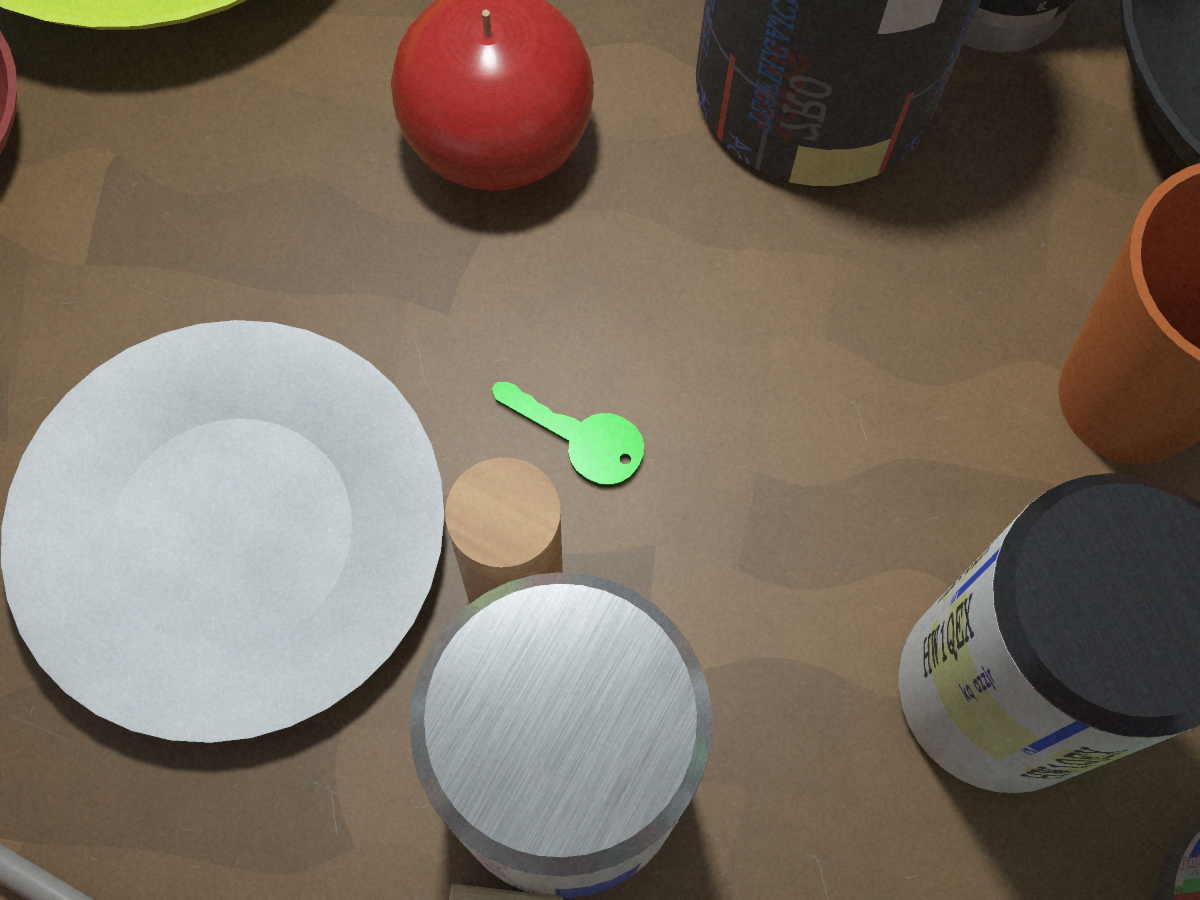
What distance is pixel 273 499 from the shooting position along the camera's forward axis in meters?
0.481

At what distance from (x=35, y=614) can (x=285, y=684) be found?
0.269ft

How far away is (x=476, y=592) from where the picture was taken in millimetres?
426

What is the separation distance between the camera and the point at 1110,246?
52.2 cm

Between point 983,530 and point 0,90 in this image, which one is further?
point 0,90

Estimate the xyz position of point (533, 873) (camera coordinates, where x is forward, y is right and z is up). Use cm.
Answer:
(34.4, -1.6, -10.0)

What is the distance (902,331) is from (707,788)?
17.3 cm

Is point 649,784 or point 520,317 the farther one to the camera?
point 520,317

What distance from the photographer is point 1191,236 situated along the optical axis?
17.76 inches

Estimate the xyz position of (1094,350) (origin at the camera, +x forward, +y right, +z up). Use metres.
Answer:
(0.453, 0.154, 0.031)

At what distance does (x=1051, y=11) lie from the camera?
530 mm

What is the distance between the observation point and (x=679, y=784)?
348 mm

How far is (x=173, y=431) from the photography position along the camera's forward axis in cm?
48.8

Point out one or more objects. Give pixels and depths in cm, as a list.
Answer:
- can (561, 731): 35.1 cm

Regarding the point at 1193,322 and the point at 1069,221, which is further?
the point at 1069,221

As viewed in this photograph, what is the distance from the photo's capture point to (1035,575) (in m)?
0.354

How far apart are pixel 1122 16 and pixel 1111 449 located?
0.494 feet

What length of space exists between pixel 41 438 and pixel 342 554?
0.345 ft
